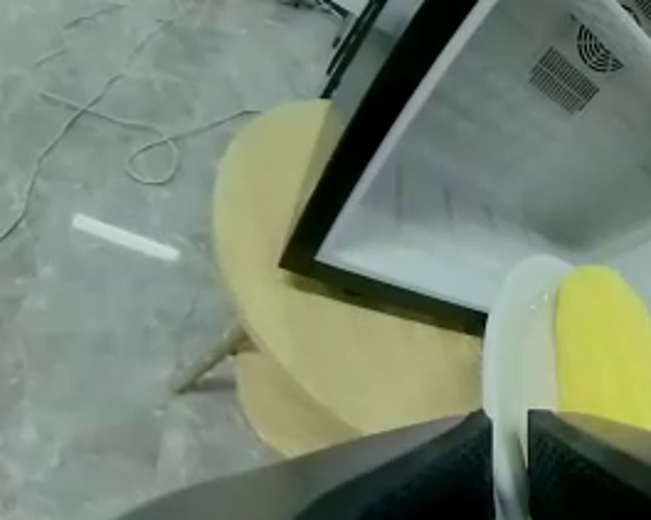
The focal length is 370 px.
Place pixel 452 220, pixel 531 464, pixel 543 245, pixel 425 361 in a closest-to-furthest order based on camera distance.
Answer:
pixel 531 464 < pixel 425 361 < pixel 452 220 < pixel 543 245

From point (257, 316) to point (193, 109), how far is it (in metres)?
1.492

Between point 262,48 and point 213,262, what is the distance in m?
1.547

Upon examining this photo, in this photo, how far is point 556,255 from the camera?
0.435 metres

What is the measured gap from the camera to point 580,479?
6.3cm

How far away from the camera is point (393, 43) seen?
182mm

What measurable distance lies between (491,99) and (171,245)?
1002 millimetres

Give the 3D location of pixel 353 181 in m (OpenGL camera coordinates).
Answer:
(0.016, 0.049, -0.239)

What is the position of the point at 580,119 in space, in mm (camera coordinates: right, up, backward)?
(303, 181, -367)

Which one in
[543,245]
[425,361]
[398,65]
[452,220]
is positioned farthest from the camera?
[543,245]

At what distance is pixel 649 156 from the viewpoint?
35.7cm

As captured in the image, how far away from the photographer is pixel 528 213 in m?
0.473

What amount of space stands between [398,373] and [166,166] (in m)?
1.243

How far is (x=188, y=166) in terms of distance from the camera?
4.471 ft

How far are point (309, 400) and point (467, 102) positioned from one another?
0.347 meters

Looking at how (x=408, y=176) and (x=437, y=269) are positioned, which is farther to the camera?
(x=408, y=176)

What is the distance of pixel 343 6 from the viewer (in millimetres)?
2872

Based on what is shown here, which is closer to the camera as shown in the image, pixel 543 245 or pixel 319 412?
pixel 319 412

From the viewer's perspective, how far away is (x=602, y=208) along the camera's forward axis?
0.424 meters

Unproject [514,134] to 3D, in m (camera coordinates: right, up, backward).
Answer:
(0.222, 0.159, -0.403)

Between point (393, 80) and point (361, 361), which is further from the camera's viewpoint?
point (361, 361)

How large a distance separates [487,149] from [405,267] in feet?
0.739

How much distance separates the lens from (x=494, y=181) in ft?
1.494
